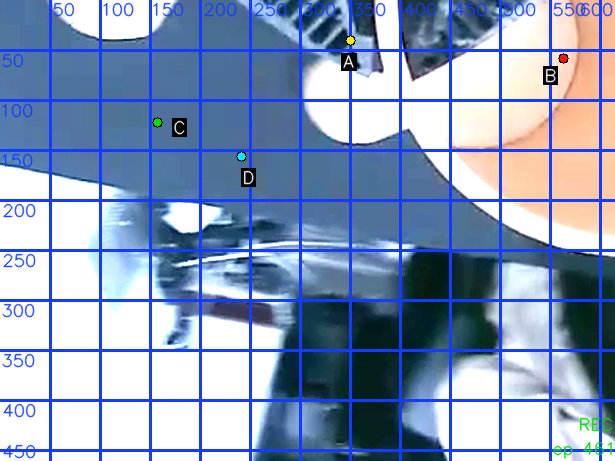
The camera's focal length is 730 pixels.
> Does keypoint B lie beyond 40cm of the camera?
No
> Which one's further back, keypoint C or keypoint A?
Keypoint C
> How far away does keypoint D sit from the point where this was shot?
Approx. 48.4cm
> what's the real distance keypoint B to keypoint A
Approx. 8.7cm
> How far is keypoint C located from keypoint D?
Approx. 5.8cm
